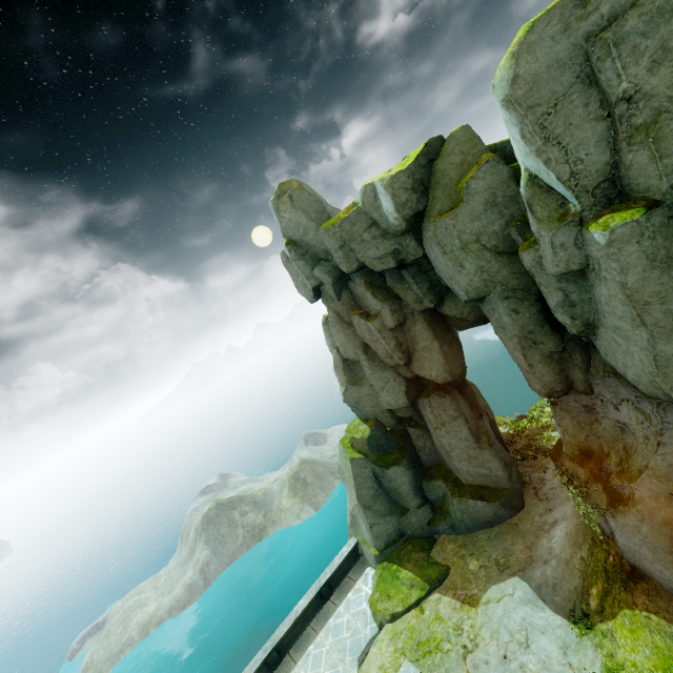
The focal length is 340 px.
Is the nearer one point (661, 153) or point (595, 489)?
point (661, 153)

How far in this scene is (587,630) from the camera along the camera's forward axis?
10.6 meters

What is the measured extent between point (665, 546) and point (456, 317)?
8984mm

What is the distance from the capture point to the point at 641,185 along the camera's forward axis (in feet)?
20.7

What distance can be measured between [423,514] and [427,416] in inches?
217

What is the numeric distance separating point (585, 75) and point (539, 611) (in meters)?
16.3

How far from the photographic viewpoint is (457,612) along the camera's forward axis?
1375cm

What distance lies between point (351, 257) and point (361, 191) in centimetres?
322

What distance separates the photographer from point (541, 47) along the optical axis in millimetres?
6547

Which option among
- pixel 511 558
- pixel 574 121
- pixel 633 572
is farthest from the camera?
pixel 511 558

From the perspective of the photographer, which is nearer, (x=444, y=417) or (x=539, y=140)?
(x=539, y=140)

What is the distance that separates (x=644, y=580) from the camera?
9734 millimetres

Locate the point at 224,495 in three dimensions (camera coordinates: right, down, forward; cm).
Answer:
(-2134, 3036, 6412)

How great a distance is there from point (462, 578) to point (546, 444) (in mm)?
9350

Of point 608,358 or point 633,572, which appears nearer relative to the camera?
point 608,358

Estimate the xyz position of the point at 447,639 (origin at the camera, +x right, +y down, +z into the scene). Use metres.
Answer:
(4.30, 11.77, 13.05)

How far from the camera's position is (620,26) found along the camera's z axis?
19.1ft

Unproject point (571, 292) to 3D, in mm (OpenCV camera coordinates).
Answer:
(5871, -1090, 8406)

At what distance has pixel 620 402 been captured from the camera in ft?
32.2

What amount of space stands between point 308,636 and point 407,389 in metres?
13.6

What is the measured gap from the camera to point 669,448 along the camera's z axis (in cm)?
868

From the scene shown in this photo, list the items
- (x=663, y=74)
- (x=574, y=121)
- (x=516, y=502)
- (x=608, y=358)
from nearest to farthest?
(x=663, y=74)
(x=574, y=121)
(x=608, y=358)
(x=516, y=502)

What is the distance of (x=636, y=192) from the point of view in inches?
253
